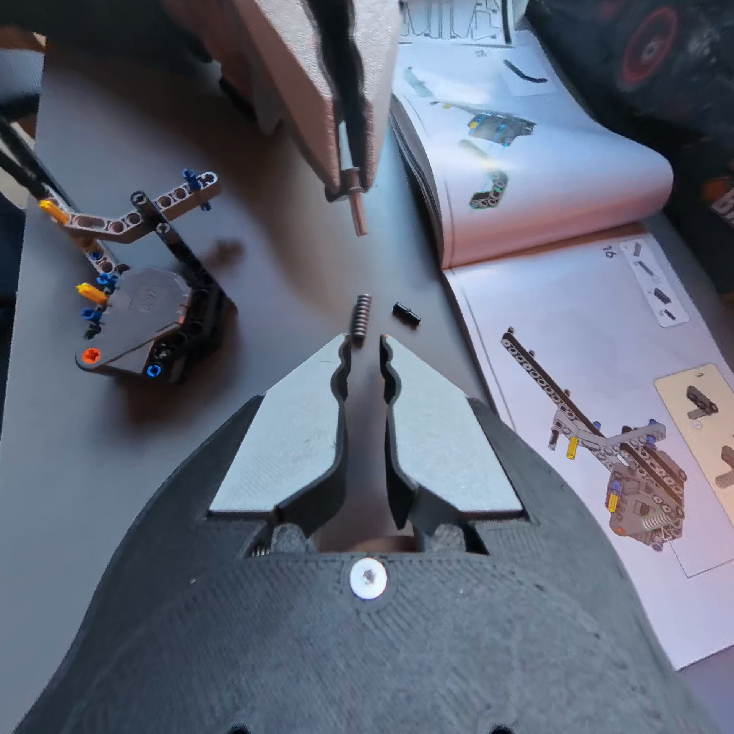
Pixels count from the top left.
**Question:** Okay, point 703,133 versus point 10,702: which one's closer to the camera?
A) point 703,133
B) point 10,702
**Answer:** B

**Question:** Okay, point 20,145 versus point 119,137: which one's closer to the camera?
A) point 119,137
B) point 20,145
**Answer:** B

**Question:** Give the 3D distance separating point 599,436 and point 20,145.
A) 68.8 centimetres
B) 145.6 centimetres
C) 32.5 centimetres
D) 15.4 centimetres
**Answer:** C

